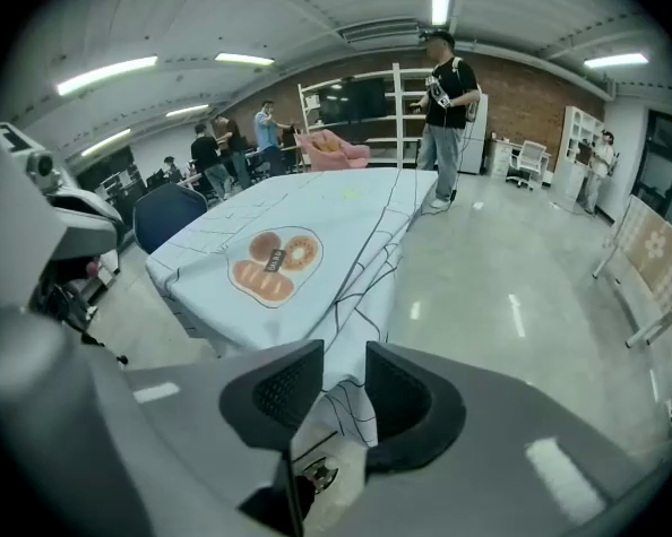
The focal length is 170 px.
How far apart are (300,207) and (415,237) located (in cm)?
113.4

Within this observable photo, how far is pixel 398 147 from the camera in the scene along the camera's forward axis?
2580mm

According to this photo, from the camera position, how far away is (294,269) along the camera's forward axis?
202mm

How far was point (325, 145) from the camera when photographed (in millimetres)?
1720

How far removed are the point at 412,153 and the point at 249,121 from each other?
15.272 ft

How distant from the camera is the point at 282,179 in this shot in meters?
0.622

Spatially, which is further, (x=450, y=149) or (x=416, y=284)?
(x=450, y=149)

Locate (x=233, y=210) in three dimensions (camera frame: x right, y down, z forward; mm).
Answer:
(-294, -161, 435)

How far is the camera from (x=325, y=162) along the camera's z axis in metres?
1.607

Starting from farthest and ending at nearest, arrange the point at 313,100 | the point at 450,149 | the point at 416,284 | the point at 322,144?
the point at 313,100, the point at 322,144, the point at 450,149, the point at 416,284

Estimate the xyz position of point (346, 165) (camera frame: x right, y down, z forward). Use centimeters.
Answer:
(9.9, -103.9, 154.9)

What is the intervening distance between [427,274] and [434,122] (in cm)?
131.6

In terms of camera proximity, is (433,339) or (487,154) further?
(487,154)

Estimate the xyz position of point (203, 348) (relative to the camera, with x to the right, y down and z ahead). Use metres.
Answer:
(-0.776, 0.475, 0.821)

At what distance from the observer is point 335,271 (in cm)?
18.5

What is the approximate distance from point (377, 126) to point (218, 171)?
3157mm

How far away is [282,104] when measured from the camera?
10.572 feet

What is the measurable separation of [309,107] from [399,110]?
6.046 feet

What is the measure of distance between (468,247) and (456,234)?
0.173 metres

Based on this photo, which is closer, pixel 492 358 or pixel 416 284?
pixel 492 358

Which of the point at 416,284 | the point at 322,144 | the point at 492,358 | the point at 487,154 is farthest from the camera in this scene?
the point at 487,154

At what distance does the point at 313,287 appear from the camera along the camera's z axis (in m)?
0.175

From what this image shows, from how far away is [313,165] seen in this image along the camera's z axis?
173.8 centimetres
